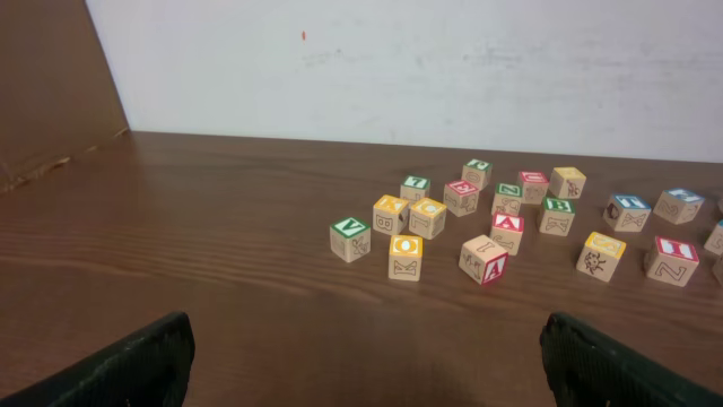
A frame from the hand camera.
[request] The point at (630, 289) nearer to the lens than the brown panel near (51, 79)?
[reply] yep
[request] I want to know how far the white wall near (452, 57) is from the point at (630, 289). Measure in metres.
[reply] Somewhere around 0.378 metres.
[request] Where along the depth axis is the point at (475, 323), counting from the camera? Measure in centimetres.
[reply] 30.1 centimetres.
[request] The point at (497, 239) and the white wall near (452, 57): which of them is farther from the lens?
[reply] That would be the white wall near (452, 57).
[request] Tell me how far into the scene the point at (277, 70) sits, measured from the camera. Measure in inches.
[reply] It's about 23.1 inches away.
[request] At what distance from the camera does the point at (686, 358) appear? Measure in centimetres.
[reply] That's 27.2 centimetres.
